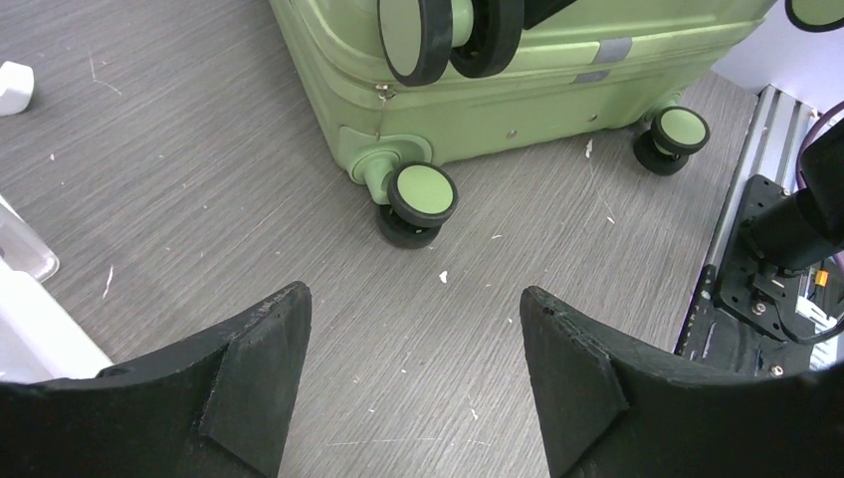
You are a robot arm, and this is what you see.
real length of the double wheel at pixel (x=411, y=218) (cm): 7.0
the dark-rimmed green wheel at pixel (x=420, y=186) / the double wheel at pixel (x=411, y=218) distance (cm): 2.8
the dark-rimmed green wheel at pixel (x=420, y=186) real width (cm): 5.3
